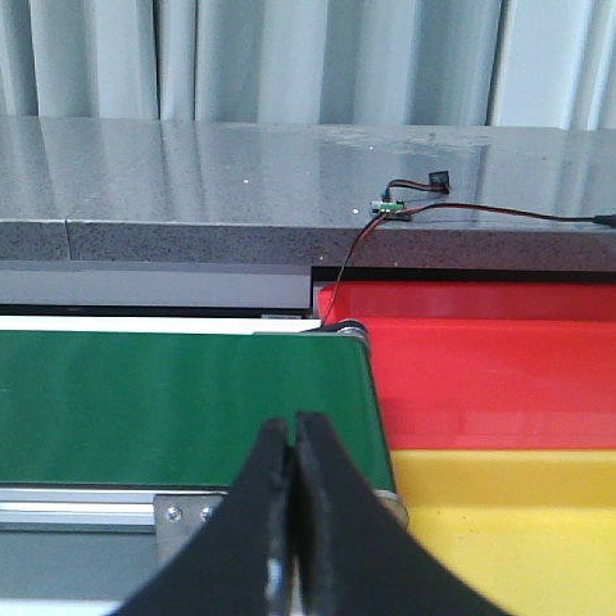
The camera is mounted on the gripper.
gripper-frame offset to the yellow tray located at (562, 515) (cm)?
right 15.2 cm, down 17.6 cm, forward 20.0 cm

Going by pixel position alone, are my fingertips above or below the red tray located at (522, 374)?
below

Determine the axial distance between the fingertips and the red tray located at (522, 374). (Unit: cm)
approximately 36.5 cm

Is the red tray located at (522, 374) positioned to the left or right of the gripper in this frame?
right

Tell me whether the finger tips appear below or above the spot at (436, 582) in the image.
above

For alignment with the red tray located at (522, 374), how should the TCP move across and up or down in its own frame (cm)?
right 18.5 cm, down 17.2 cm

